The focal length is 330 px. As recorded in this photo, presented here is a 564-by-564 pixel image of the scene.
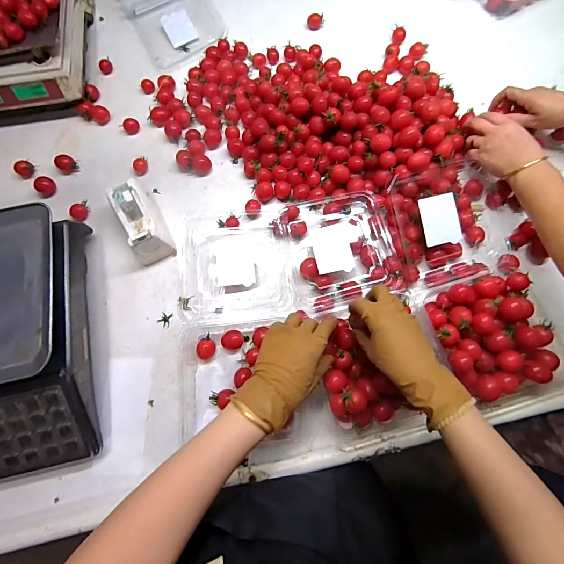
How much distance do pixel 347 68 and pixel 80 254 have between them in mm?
603

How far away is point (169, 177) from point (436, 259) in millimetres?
492

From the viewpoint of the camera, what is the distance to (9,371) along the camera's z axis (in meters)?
0.414

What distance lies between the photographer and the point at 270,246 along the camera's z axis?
53.8cm

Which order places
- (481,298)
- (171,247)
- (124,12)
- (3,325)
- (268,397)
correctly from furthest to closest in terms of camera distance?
(124,12) > (171,247) > (481,298) > (3,325) > (268,397)

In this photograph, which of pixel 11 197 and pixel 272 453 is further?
pixel 11 197

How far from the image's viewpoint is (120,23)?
662mm

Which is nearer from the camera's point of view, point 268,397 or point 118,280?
point 268,397

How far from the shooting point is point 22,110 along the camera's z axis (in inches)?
23.16

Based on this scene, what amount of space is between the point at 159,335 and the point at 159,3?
0.702m

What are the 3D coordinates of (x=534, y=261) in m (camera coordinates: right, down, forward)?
(0.421, -0.037, 0.545)

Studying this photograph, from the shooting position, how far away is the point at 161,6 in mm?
658

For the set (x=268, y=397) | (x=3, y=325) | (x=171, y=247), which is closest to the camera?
(x=268, y=397)

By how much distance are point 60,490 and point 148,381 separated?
0.178m

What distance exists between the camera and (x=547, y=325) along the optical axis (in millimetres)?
465

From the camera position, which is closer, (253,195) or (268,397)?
(268,397)

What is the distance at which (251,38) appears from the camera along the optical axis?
0.659 meters

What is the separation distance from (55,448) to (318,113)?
0.641m

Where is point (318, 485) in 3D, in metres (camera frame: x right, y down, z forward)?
(0.046, 0.248, 0.426)

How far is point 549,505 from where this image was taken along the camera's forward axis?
0.301m

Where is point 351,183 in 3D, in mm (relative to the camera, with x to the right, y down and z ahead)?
(118, -170, 547)

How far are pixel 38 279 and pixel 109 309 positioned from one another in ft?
0.412

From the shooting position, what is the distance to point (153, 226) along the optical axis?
1.732ft
